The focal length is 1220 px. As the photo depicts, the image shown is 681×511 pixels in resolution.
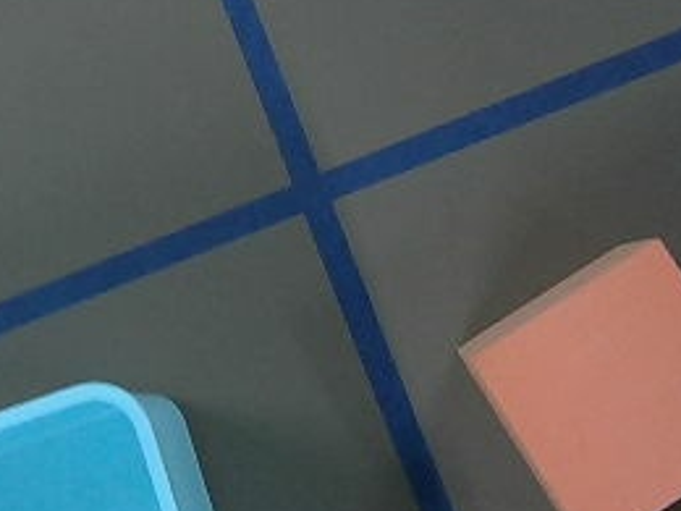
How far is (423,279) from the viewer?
40.7cm

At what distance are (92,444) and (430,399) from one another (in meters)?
0.11

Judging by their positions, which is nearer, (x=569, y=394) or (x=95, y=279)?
(x=569, y=394)

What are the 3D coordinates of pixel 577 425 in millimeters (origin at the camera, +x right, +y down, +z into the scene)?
(65, 46, 346)

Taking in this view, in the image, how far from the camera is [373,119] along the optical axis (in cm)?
40.8

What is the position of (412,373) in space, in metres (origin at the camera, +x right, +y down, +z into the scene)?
(0.023, 0.038, 0.406)

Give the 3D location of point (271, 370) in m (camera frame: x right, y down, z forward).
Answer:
(-0.023, 0.038, 0.407)

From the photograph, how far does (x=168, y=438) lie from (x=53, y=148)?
0.12 m

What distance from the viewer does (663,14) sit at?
40.7 cm

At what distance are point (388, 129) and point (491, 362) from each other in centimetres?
9.7

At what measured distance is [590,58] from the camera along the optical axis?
407 mm

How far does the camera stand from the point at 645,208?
15.98 inches

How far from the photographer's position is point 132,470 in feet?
1.33

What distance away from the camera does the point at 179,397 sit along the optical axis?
40.8 cm

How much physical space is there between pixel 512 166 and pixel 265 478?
131 mm

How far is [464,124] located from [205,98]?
8.8cm

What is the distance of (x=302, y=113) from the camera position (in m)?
0.41

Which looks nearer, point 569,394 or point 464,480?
point 569,394

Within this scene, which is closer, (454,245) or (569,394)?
(569,394)

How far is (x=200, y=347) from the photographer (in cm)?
40.8
